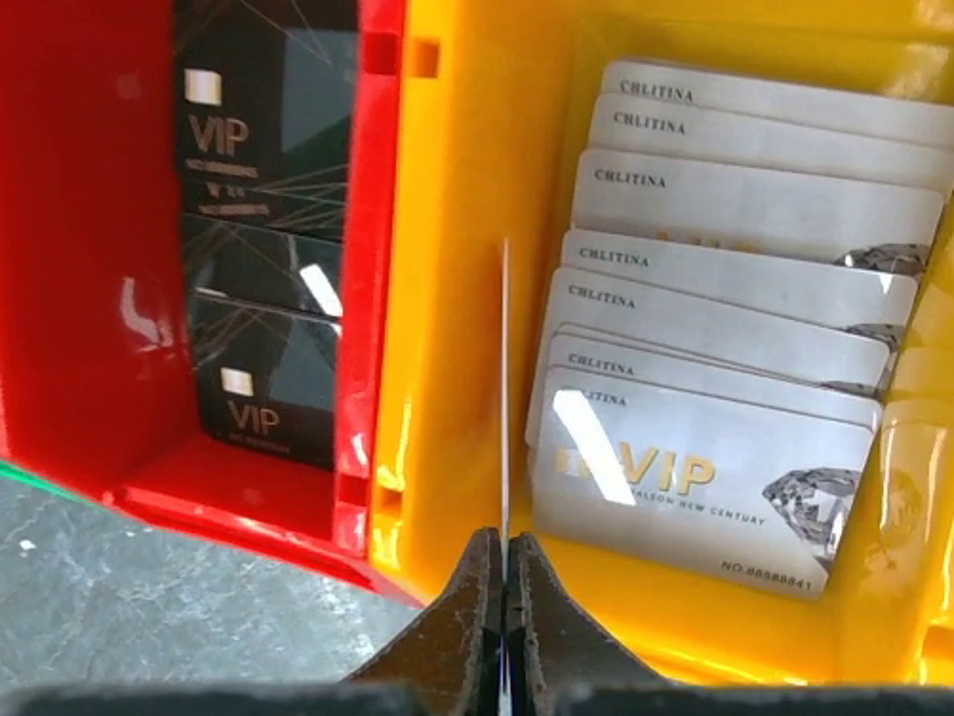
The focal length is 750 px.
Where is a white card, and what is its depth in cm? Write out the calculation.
Position in the image: (715, 486)
Endpoints: (537, 452), (849, 515)
Apparent span = √((849 − 537)² + (515 − 452)²) = 318 px
Actual span ≈ 8.5 cm
Depth = focal length × actual span ÷ apparent span = 750 × 8.5 ÷ 318 = 20.0 cm
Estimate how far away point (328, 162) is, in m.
0.215
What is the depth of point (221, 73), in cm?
21.6
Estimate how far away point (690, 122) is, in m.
0.179
